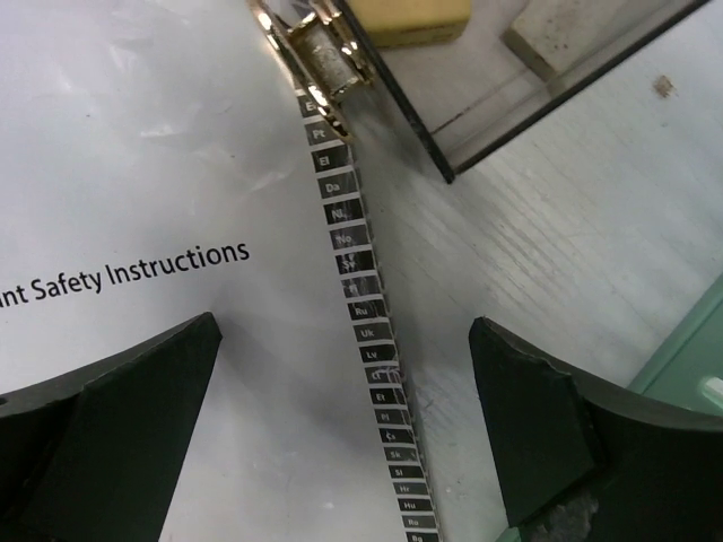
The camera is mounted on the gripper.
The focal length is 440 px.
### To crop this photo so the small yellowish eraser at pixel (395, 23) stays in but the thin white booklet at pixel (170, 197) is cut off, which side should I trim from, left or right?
left

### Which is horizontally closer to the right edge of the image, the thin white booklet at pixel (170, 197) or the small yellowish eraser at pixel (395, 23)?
the small yellowish eraser

